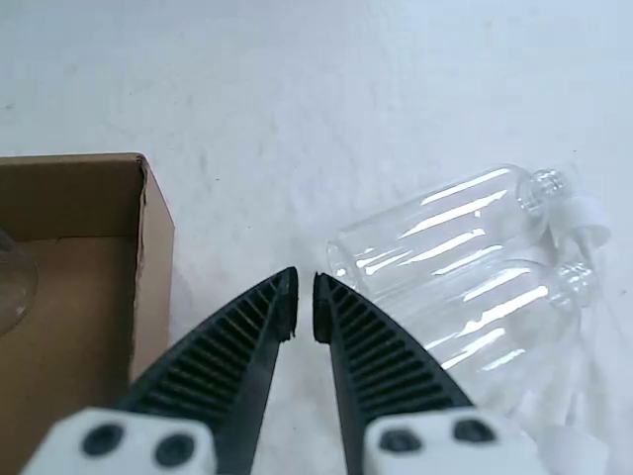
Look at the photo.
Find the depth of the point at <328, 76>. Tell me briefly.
Around 11.0 in.

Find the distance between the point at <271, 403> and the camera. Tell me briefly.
About 7.1 in from the camera.

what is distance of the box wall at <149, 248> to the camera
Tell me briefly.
Roughly 6.5 in.

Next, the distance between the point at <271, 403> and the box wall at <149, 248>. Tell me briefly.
About 3.1 in, straight-line.

